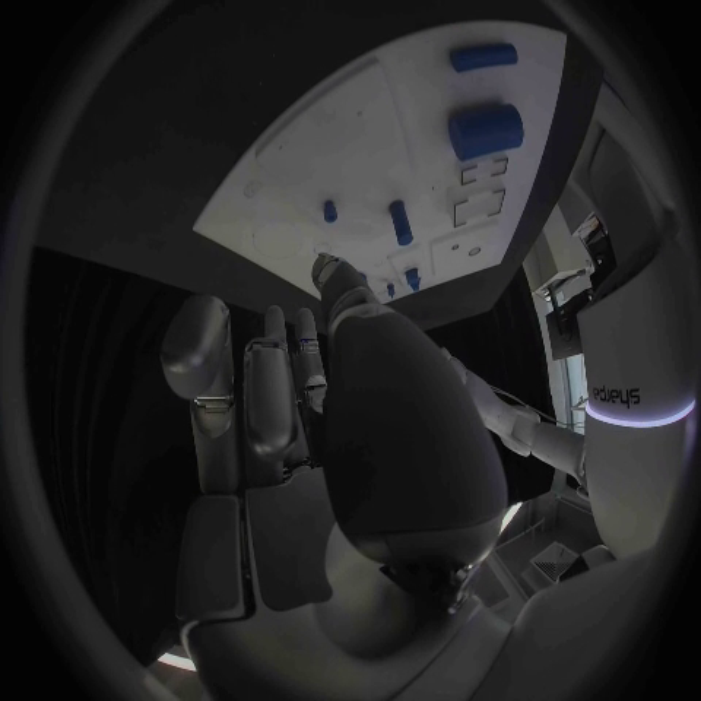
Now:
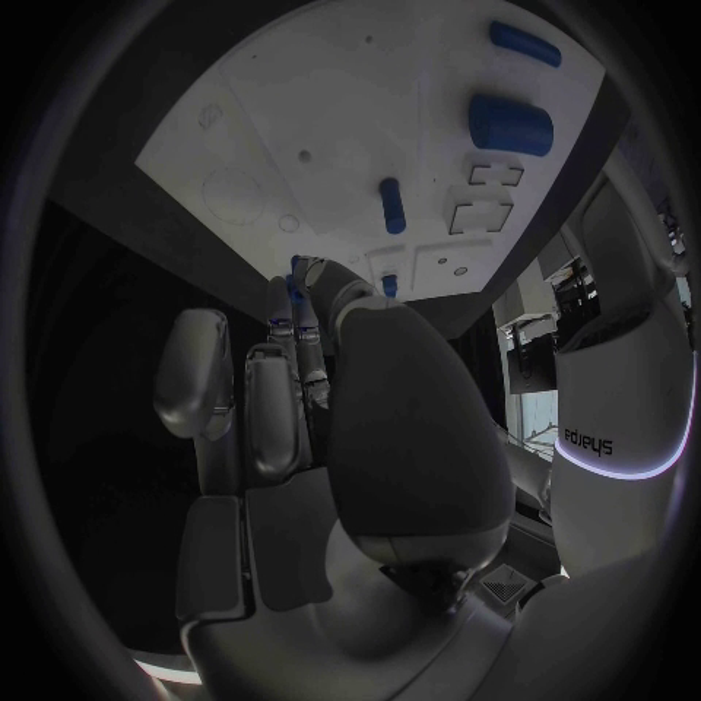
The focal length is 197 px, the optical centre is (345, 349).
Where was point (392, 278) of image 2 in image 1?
[413, 270]
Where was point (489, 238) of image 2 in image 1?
[494, 219]
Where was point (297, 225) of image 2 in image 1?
[329, 248]
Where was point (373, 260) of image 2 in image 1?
[394, 260]
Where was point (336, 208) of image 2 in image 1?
[358, 230]
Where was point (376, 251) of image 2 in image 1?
[396, 253]
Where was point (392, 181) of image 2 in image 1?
[398, 202]
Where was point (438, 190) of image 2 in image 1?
[438, 194]
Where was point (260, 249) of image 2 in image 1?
[302, 271]
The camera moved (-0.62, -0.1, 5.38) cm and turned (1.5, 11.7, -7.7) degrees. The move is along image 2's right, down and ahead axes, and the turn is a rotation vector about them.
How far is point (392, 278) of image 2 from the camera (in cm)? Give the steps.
In image 1: (413, 270)
Lens distortion: too large to triangulate
Depth ≈ 28.8 cm
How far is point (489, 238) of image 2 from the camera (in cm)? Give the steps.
In image 1: (494, 219)
Lens distortion: too large to triangulate
Depth ≈ 21.0 cm
